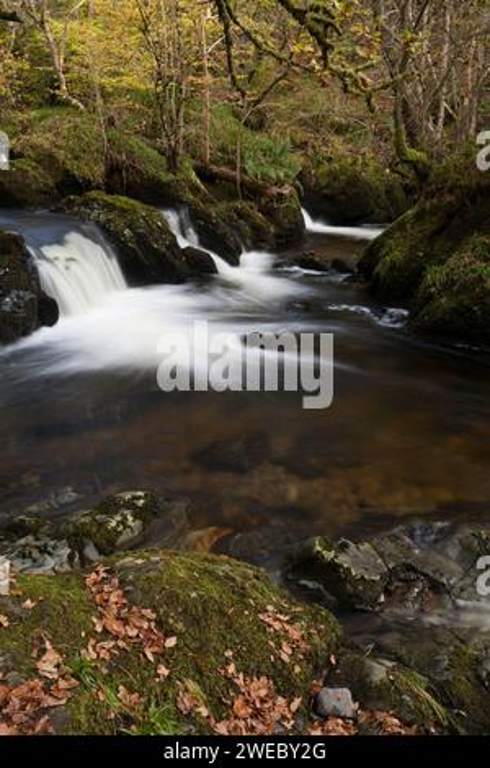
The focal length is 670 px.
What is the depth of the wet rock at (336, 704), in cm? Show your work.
Edges: (316, 704), (357, 704)
Physical size ≈ 18.8 cm
Size in the image = 357 - 316 = 41 px
Depth = focal length × physical size / size in the image = 670 × 18.8 / 41 = 307.2 cm
